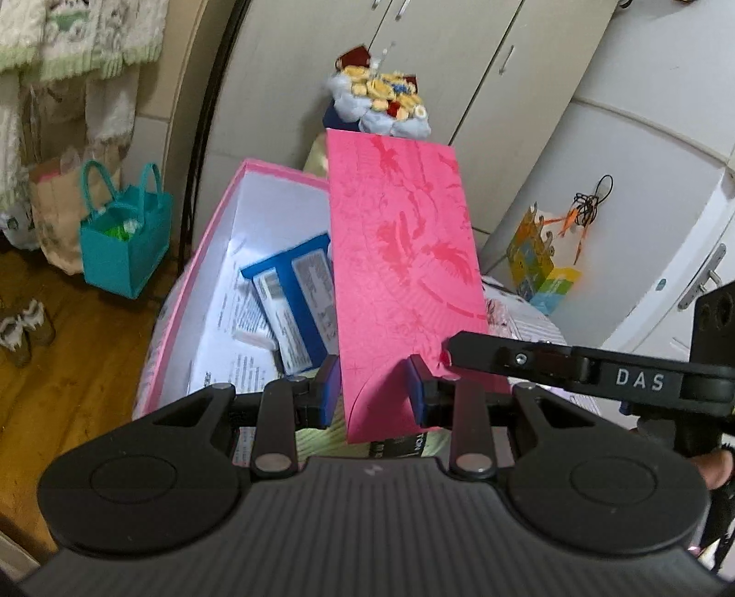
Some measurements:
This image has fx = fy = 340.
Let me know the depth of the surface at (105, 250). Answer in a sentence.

Its depth is about 26.7 in.

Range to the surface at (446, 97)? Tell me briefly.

35.7 in, roughly.

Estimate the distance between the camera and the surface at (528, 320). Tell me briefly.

Close to 21.9 in.

